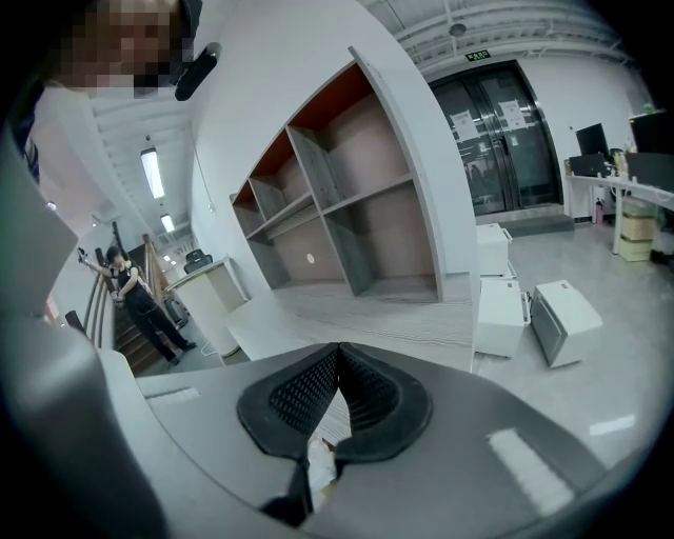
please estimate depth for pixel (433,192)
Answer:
around 33.3 centimetres
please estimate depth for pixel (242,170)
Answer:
around 77.3 centimetres
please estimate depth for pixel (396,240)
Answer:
around 45.1 centimetres
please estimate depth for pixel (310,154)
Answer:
around 39.0 centimetres
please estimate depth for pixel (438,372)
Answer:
around 6.4 centimetres
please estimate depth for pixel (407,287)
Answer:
around 42.0 centimetres
